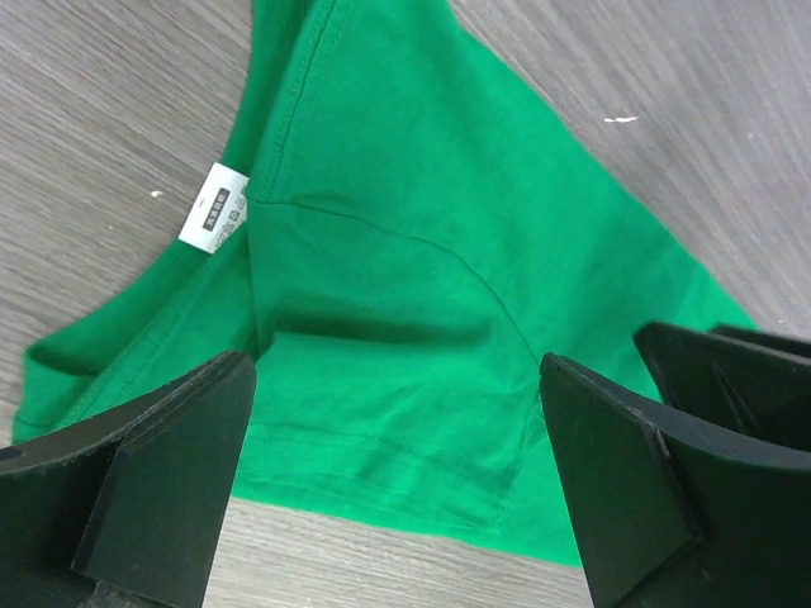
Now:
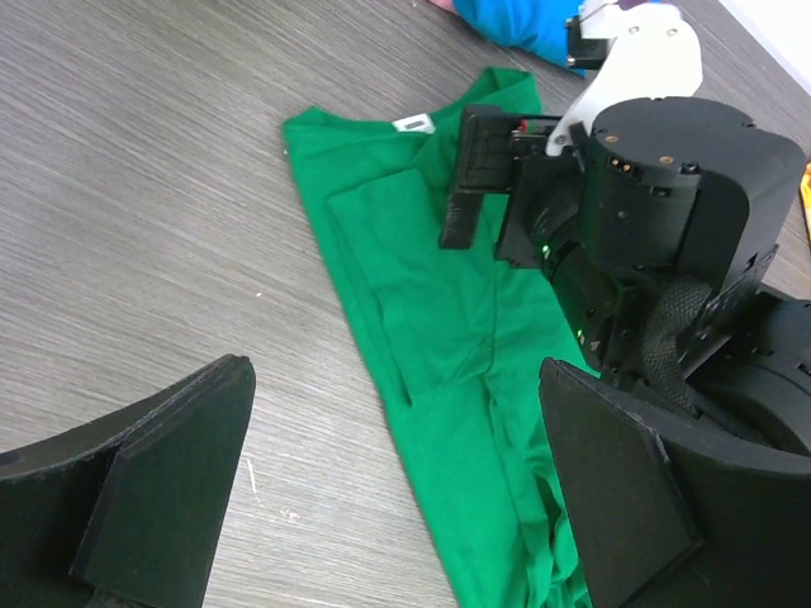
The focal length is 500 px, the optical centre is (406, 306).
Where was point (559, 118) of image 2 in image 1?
out of view
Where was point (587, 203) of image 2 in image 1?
moved
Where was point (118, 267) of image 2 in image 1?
out of view
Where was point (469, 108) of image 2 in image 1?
moved
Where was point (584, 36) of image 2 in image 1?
out of view
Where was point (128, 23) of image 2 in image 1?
out of view
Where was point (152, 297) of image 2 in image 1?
out of view
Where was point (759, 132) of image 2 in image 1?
moved
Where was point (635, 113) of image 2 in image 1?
out of view
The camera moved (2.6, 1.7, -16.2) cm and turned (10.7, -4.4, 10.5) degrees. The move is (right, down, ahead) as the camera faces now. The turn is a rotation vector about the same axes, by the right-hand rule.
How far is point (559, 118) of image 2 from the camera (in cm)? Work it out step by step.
In image 1: out of view, so can't triangulate
Depth by eye ≈ 28.4 cm
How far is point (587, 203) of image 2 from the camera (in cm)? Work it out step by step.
In image 1: it moved, so can't triangulate
Depth by eye ≈ 19.8 cm
